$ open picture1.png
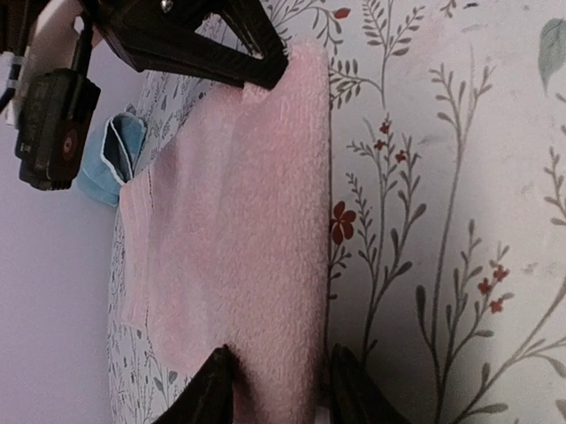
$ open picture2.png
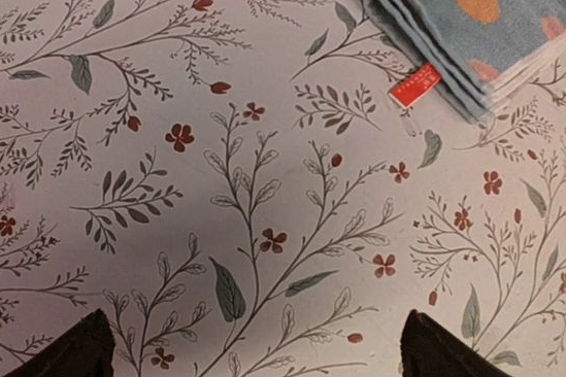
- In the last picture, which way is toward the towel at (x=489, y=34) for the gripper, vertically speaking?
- Up.
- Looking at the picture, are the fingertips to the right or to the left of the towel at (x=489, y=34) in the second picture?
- Left.
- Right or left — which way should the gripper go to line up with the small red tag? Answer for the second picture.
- Right.
